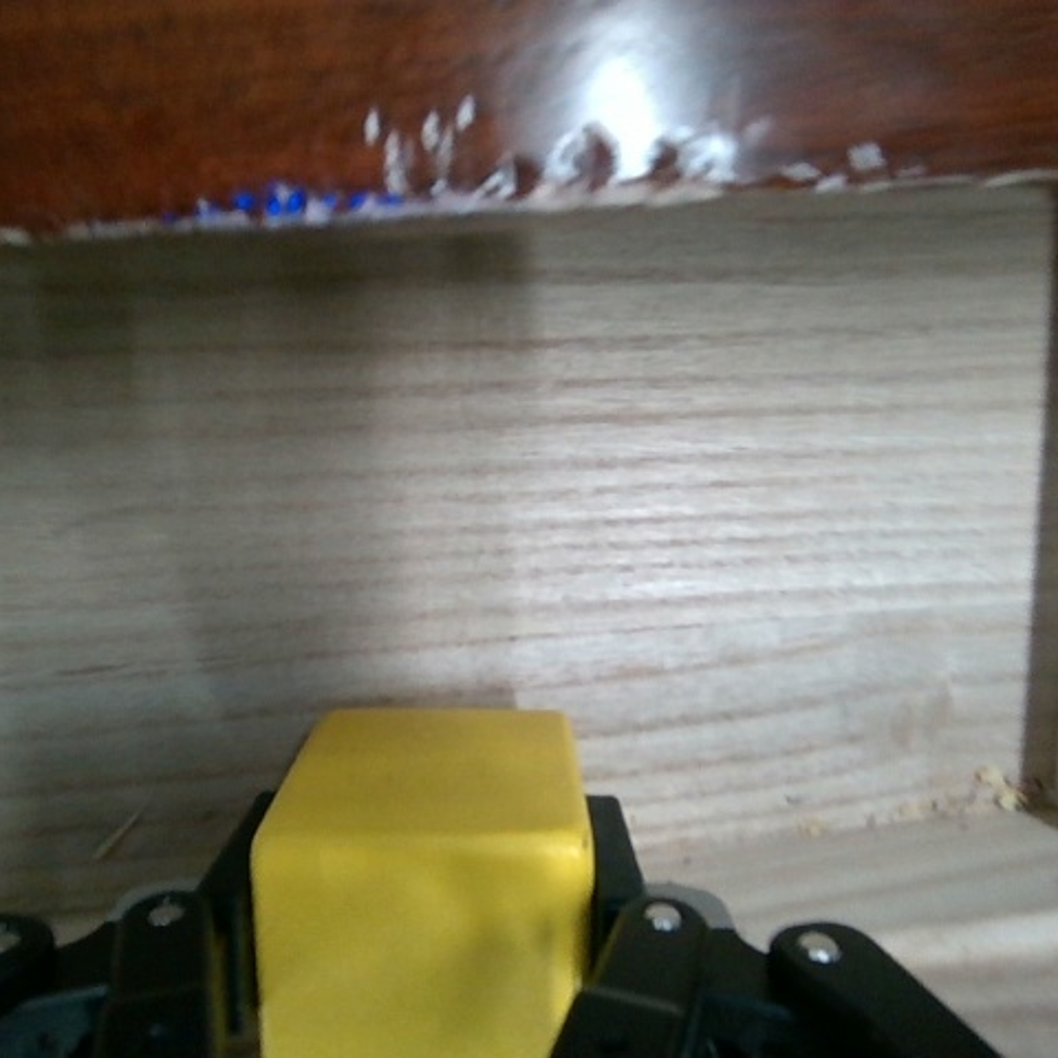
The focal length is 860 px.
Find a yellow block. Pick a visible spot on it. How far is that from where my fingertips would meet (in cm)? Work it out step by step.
Where the fingertips would meet: pixel (443, 843), depth: about 16.4 cm
Yellow block: pixel (422, 847), depth: about 11.7 cm
Forward = object depth - fingertip depth = 11.7 - 16.4 = -4.7 cm
Right of the fingertips: about 0.0 cm
Down from the fingertips: about -1.7 cm
Straight-line distance = sqrt(forward^2 + right^2 + down^2) = sqrt((-4.7)^2 + 0.0^2 + (-1.7)^2) = 5.0 cm
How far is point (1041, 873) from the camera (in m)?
0.187
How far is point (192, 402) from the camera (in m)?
0.174
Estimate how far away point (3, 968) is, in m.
0.103
